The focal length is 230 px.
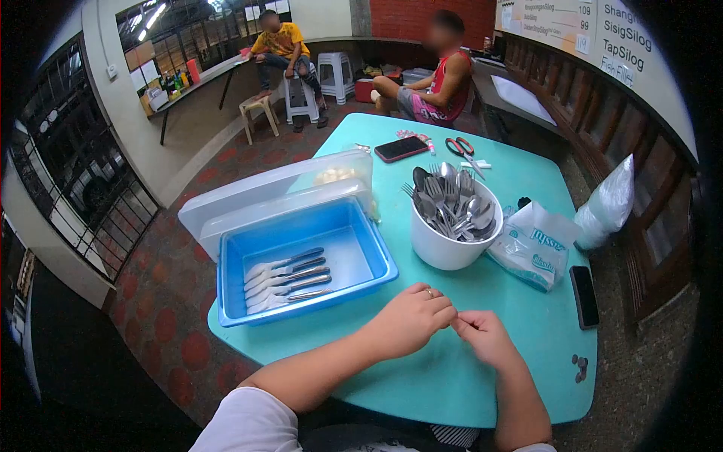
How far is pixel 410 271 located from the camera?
1.475 ft

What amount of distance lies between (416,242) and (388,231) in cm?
9.0

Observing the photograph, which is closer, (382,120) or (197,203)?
(197,203)

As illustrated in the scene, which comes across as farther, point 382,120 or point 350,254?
point 382,120

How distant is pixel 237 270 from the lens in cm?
42.5

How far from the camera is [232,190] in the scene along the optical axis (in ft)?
0.927

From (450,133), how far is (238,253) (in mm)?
773

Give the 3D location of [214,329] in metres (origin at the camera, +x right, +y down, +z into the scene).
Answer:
(-0.278, 0.194, 0.372)

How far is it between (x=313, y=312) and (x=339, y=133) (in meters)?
0.606

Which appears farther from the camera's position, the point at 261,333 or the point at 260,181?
the point at 261,333

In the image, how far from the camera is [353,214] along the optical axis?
470 mm

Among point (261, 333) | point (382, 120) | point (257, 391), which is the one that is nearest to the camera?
point (257, 391)

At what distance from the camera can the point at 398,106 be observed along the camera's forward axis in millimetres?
1244

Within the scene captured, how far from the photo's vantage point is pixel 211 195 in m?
0.279

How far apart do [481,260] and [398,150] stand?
420mm

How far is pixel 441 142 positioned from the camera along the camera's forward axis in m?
0.697

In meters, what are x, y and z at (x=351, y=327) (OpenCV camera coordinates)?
(-0.005, 0.166, 0.384)

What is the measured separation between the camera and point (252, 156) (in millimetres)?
2006

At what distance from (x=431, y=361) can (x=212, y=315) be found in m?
0.428

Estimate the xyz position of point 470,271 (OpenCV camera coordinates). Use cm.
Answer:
(23.7, 8.0, 42.8)

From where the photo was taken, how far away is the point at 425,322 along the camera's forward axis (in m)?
0.249

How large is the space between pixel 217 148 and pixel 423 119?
2.008 metres

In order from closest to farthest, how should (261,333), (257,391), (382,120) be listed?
(257,391) → (261,333) → (382,120)
